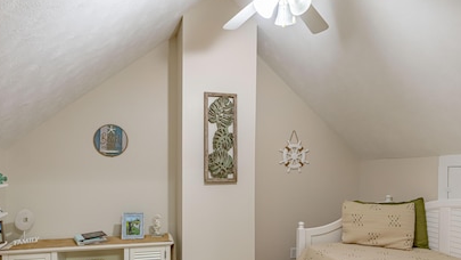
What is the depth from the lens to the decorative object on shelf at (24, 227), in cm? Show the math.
Edges: (25, 208), (25, 243)
Real size parallel to the image plane ≈ 28.4 cm
Size in pixels = 243 - 208 = 35 px
Focal length ≈ 350 px
Distance from the camera = focal length × real size / size in pixels = 350 × 28.4 / 35 = 284.0 cm
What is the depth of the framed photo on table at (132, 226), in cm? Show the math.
Edges: (132, 212), (132, 239)
Real size parallel to the image plane ≈ 23.8 cm
Size in pixels = 239 - 212 = 27 px
Distance from the camera = focal length × real size / size in pixels = 350 × 23.8 / 27 = 308.5 cm
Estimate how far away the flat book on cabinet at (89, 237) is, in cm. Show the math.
Edges: (74, 240), (107, 235)
Real size parallel to the image plane ≈ 27.8 cm
Size in pixels = √((107 - 74)² + (240 - 235)²) = 33 px
Distance from the camera = focal length × real size / size in pixels = 350 × 27.8 / 33 = 294.8 cm
